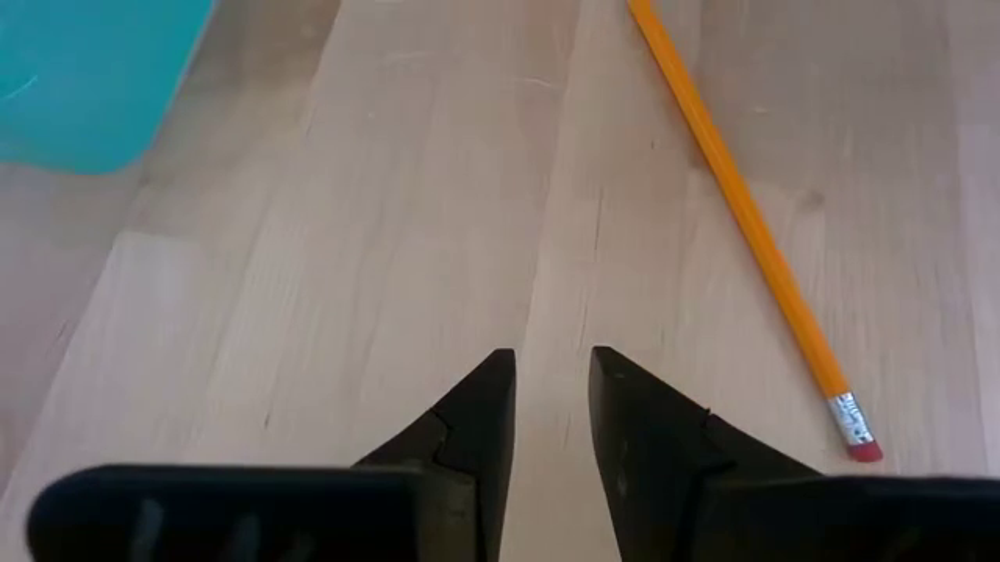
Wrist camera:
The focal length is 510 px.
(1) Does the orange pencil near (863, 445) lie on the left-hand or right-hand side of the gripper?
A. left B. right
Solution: B
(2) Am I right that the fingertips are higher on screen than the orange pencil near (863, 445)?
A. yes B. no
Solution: A
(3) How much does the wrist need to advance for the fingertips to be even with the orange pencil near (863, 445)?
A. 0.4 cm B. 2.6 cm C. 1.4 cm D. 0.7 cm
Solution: B
